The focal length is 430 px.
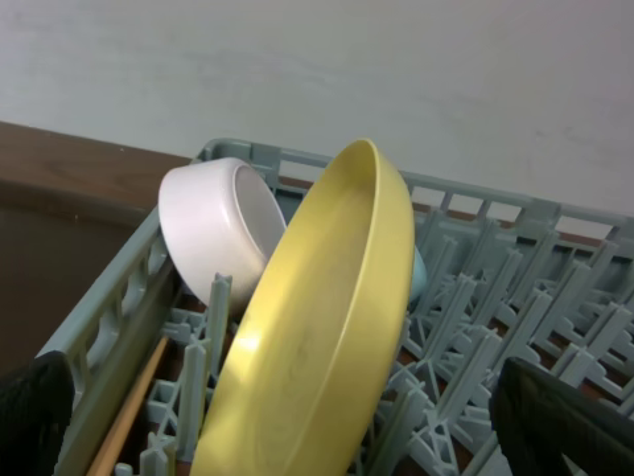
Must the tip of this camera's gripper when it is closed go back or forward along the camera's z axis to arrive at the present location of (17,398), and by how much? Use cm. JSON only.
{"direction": "back", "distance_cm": 2.3}

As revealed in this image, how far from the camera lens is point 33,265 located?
345 millimetres

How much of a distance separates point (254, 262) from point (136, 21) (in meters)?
0.42

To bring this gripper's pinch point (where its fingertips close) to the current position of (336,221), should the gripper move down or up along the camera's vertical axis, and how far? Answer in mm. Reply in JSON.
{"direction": "up", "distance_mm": 44}

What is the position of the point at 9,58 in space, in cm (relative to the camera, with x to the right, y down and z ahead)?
(-41.6, -24.3, 54.0)

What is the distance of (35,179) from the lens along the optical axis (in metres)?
0.47

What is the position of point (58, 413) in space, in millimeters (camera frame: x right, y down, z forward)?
(-54, 36, 84)

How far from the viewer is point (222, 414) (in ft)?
0.80

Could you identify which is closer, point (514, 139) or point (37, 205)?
point (37, 205)

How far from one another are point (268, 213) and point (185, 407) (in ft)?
0.50

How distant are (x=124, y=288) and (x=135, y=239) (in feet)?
0.10

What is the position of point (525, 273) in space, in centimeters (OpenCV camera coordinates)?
(20.6, 3.5, 44.6)

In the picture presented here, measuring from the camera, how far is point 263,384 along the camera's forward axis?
0.25 metres

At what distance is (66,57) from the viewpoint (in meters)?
0.54

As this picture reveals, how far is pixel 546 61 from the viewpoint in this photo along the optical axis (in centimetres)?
54.3

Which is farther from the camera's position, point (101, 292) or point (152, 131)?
point (152, 131)

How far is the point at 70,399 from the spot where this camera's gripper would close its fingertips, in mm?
46

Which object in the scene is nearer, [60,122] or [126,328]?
[126,328]

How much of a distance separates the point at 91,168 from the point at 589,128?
0.64 m

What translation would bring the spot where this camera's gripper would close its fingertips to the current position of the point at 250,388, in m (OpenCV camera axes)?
(-0.031, 0.053, 0.154)

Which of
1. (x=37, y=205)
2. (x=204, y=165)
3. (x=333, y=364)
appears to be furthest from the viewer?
(x=37, y=205)

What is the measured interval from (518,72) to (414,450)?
0.47 m

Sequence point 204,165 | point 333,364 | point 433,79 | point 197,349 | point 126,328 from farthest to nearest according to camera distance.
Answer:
1. point 433,79
2. point 204,165
3. point 126,328
4. point 197,349
5. point 333,364

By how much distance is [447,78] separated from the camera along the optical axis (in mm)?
552

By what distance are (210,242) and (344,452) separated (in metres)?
0.18

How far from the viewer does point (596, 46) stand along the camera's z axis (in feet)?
1.76

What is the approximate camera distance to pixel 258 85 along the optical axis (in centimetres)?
55.5
